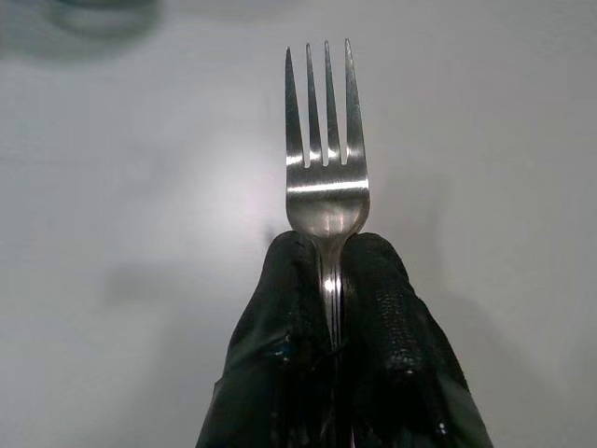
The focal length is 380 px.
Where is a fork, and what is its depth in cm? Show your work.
Position in the image: (326, 193)
Endpoints: (286, 194), (368, 193)
Apparent span = √((368 − 286)² + (194 − 193)²) = 82 px
Physical span ≈ 2.3 cm
Distance from the camera = focal length × physical span ÷ apparent span = 380 × 2.3 ÷ 82 = 10.7 cm
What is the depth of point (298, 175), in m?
0.110
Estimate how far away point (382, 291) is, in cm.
7.0
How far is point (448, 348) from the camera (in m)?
0.065
